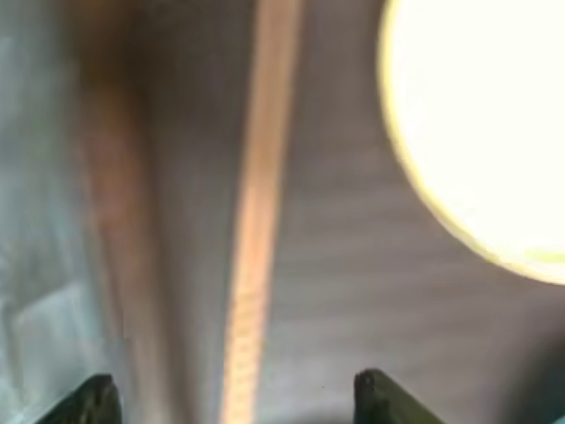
What distance separates point x=246, y=27 from the camera? Tell me briefly.
22.8cm or so.
I need to know: is point x=406, y=191 over 38cm from the camera?
no
Distance of point x=165, y=262 from the lens? Tell me briefly.
Maybe 21.6cm.
Between point x=246, y=27 and point x=406, y=191, what's the distance? Tell me briefly.
Around 10.4cm.
In three-dimensional space, how far apart are point x=165, y=262 and point x=478, y=165? Tell me briefly.
Around 14.9cm.
In this picture, how far from the camera is point x=487, y=64? Answer in a sentence.
It's roughly 24.8cm from the lens.
